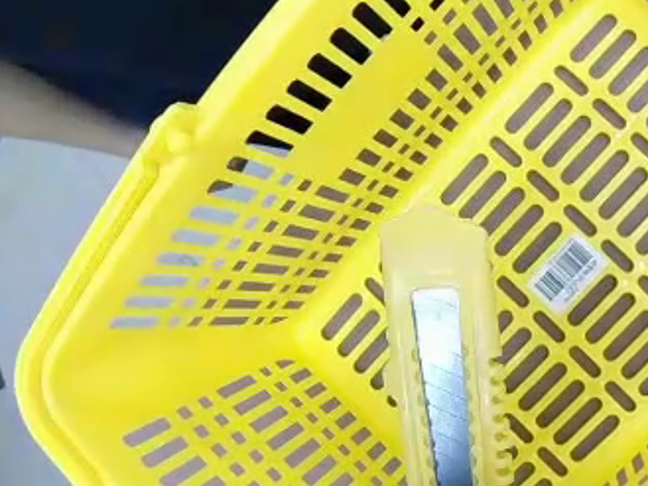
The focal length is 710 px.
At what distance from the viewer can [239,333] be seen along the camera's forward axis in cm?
37.6

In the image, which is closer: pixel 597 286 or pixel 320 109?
pixel 320 109

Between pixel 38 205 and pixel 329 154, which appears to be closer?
pixel 329 154

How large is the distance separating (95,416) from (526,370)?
227 mm

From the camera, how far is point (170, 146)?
9.38 inches

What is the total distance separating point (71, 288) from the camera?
26.0 centimetres

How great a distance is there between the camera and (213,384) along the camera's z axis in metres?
0.348

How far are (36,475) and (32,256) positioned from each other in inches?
21.85

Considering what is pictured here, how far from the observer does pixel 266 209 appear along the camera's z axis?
1.009ft

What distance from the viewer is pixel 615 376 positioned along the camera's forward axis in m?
0.358

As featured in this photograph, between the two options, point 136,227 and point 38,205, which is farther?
point 38,205

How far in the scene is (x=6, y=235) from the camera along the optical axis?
169.7 centimetres

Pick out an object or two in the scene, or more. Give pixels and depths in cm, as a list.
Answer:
- knife (452, 453): 13.2 cm

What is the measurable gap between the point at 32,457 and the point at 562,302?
5.459 ft

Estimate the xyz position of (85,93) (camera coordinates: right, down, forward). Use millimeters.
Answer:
(-188, -120, 536)

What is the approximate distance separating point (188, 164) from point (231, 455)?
0.142 metres

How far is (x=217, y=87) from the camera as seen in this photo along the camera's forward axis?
9.59 inches

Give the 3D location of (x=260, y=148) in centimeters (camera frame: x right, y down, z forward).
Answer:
(-2.5, -3.7, 28.0)
